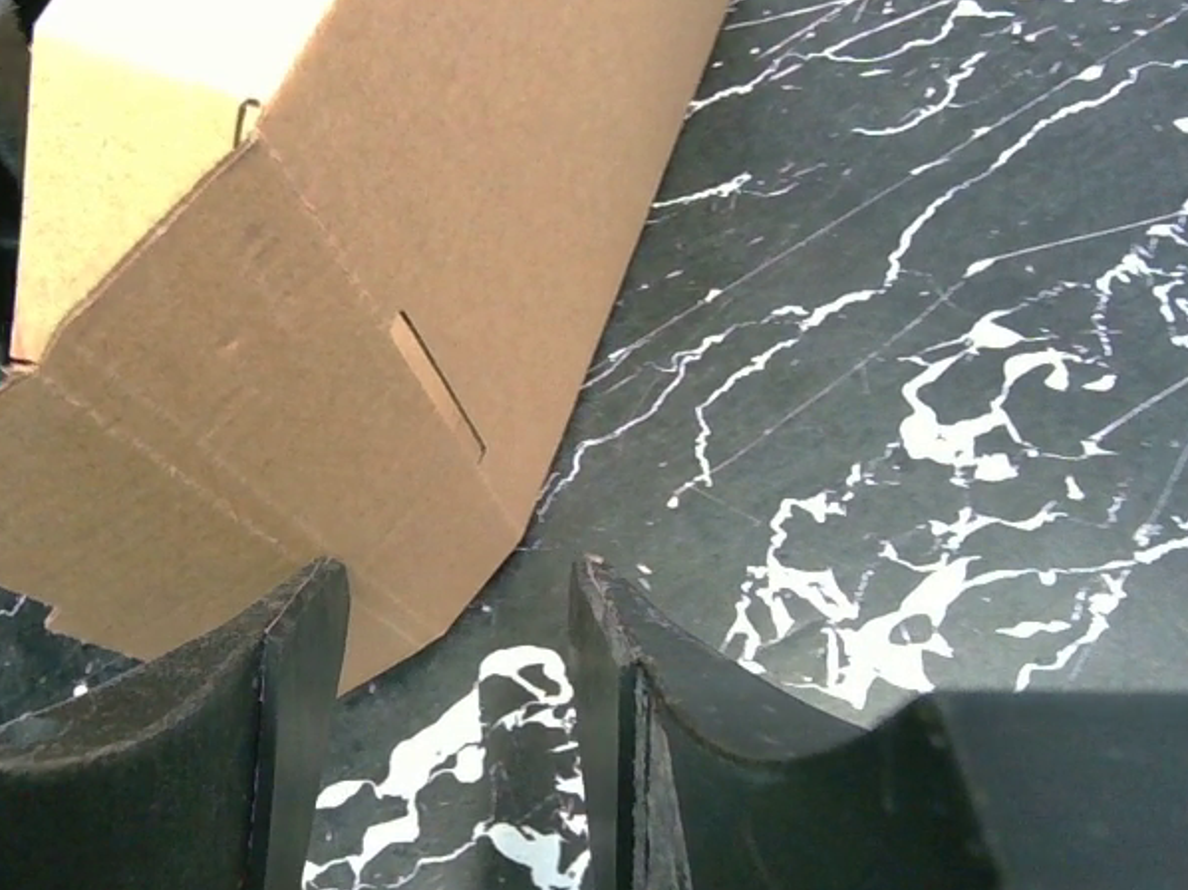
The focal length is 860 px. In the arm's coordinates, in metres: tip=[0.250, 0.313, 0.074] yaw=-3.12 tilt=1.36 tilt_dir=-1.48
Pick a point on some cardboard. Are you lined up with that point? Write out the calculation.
Cardboard: pixel (344, 169)
Going straight down, the gripper lands at: (533, 663)
Gap right in the image ≈ 0.003 m
Gap up in the image ≈ 0.040 m
Image right, in the arm's axes = (cos(yaw), sin(yaw)) = (cos(-3.12), sin(-3.12)) = (-1.000, -0.022)
Image up, in the arm's axes = (-sin(yaw), cos(yaw)) = (0.022, -1.000)
Move = gap right * image right + gap up * image up = 0.003 * (-1.000, -0.022) + 0.040 * (0.022, -1.000) = (-0.002, -0.040) m
Goal = tip + move = (0.250, 0.313) + (-0.002, -0.040) = (0.248, 0.273) m
Length of the move = sqrt((-0.002)^2 + (-0.040)^2) = 0.040 m
Lined up (within 0.02 m)? 0.040 >= 0.02, so no
